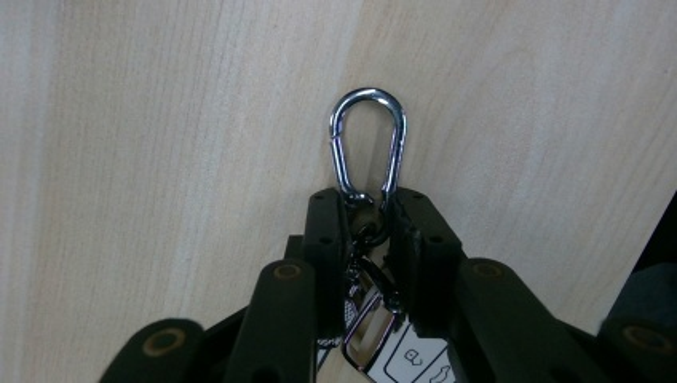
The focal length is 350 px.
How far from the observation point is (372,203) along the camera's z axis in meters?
0.10

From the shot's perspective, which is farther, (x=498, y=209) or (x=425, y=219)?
(x=498, y=209)

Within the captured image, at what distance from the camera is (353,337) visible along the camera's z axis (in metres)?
0.09

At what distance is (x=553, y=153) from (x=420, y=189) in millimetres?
42

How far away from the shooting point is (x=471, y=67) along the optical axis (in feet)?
0.33

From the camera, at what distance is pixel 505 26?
0.326ft

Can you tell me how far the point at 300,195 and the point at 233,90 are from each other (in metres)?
0.04

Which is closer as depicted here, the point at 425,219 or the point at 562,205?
the point at 425,219

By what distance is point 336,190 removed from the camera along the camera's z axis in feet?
0.34

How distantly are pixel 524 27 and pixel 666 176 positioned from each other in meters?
0.07

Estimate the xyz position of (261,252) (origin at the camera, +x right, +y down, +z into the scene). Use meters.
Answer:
(-0.026, 0.020, 0.115)

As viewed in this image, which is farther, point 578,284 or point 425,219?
point 578,284

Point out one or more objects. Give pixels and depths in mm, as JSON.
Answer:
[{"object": "silver carabiner", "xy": [368, 147], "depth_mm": 107}, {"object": "wooden table", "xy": [162, 160], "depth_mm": 108}, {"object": "fob", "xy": [407, 359], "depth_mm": 92}]

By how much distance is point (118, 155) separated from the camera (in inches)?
4.24

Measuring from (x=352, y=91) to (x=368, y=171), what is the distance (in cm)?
2.4

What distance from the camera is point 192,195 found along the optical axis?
11.1 centimetres

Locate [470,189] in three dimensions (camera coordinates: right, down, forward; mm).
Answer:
(42, -1, 110)

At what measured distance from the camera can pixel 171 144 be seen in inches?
4.21
